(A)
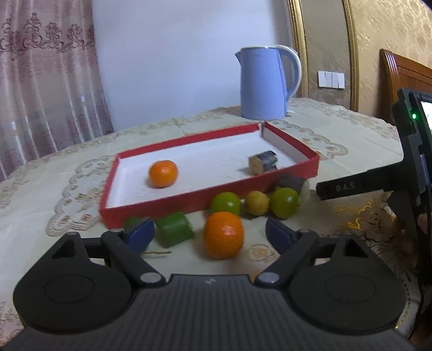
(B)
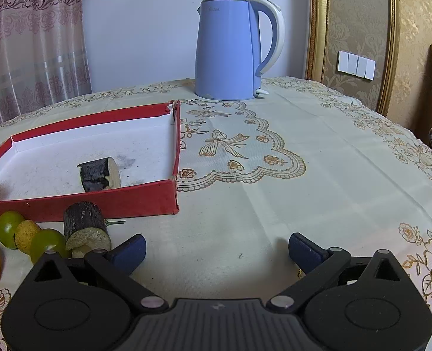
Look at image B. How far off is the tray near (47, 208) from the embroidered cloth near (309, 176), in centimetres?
About 26 cm apart.
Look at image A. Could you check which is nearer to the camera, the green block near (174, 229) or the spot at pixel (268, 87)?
That's the green block near (174, 229).
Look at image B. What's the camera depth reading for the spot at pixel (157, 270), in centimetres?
Approximately 14 cm.
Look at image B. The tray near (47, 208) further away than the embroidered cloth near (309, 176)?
Nope.
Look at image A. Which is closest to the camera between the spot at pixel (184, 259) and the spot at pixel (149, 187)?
The spot at pixel (184, 259) is closer to the camera.
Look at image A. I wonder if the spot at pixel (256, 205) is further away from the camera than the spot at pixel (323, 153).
Nope.
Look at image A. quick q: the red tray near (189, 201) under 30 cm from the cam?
Yep.
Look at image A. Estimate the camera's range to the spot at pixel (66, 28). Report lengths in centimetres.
Roughly 76 cm.
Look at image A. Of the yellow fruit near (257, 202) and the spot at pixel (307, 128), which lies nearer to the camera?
It looks like the yellow fruit near (257, 202) is nearer.
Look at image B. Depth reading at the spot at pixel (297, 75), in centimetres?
It's roughly 89 cm from the lens.
